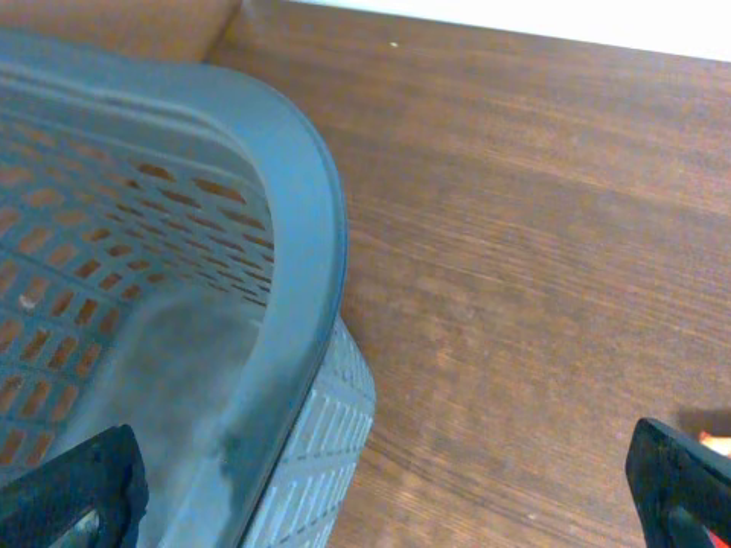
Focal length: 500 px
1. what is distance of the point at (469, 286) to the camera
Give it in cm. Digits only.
40.5
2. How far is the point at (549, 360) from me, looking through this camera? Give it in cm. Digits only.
36.9
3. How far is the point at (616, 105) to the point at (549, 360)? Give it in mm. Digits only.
238
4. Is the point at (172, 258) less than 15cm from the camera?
No.
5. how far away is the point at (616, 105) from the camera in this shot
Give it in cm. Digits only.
42.8
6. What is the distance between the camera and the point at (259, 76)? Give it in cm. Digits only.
54.9
